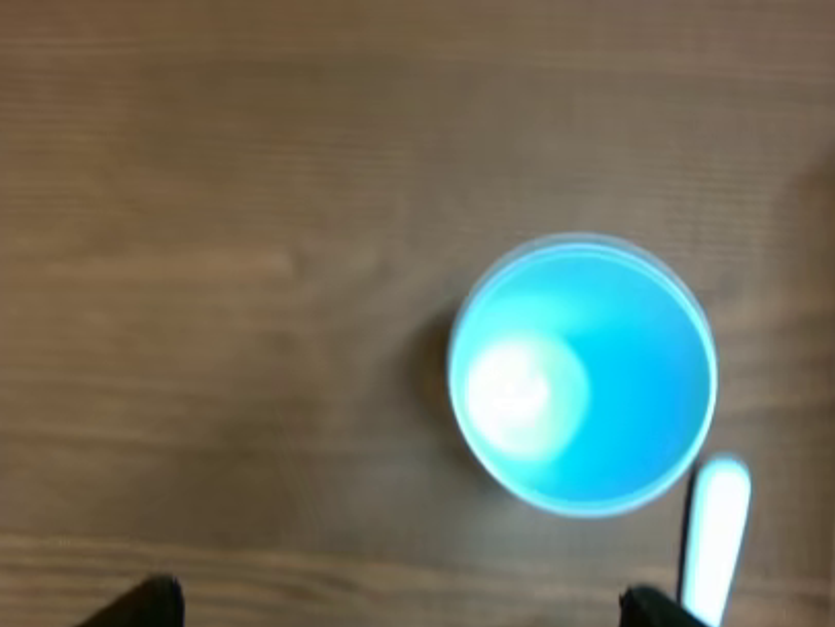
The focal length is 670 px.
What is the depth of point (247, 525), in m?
0.266
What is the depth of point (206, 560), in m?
0.264
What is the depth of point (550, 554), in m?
0.266
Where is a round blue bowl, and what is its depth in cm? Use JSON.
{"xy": [583, 366], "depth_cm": 26.3}
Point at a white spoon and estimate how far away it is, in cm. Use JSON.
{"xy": [720, 490], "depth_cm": 26.3}
